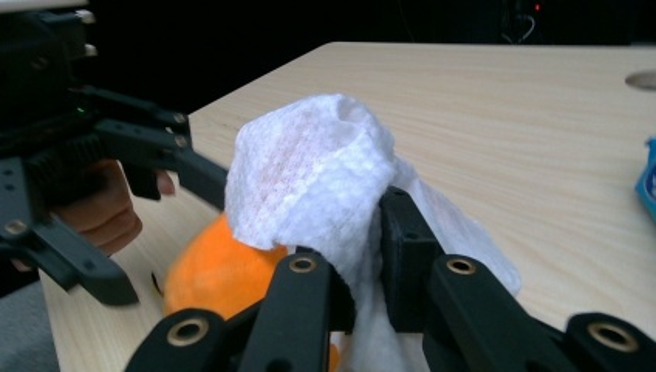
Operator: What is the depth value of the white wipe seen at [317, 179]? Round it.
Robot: 9 cm
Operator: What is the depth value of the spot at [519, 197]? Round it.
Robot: 25 cm
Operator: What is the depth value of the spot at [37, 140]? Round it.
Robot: 16 cm
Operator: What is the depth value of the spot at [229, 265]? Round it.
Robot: 10 cm
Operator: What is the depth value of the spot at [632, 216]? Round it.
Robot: 21 cm
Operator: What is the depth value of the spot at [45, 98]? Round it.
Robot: 17 cm
